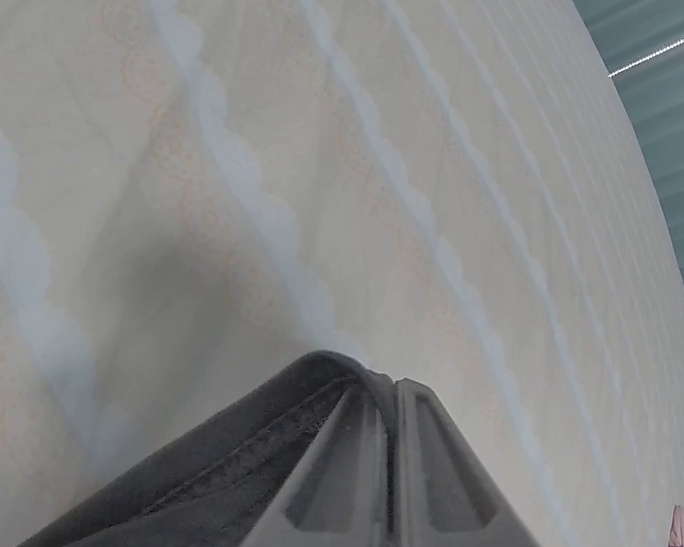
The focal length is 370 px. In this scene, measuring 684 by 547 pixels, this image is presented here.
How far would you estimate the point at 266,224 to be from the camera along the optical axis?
0.133 meters

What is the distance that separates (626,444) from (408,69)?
0.414 metres

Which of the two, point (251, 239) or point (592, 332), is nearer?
point (251, 239)

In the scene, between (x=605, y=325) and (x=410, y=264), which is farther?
(x=605, y=325)

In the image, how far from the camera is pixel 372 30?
0.609ft

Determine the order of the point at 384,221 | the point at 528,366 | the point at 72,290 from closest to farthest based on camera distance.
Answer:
1. the point at 72,290
2. the point at 384,221
3. the point at 528,366

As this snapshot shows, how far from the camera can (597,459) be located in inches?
10.27

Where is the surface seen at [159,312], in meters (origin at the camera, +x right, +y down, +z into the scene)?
(-0.055, 0.013, 0.108)

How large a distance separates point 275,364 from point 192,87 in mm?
104

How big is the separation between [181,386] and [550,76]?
47.7 centimetres

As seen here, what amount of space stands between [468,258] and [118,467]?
180 mm

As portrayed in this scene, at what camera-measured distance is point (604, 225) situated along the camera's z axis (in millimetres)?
365

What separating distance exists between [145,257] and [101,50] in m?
0.075

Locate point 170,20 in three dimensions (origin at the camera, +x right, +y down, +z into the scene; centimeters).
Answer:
(-7.2, -9.6, 11.9)

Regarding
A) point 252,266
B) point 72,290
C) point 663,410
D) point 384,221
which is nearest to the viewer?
point 72,290

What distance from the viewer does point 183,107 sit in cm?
12.0

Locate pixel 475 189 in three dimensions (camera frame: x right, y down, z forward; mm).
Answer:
(82, -51, 215)

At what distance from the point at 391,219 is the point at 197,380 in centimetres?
10.5

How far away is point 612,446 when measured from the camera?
284mm

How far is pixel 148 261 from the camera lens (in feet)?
0.356

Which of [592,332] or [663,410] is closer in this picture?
[592,332]

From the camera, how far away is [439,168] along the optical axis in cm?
19.7

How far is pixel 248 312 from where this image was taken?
0.125m
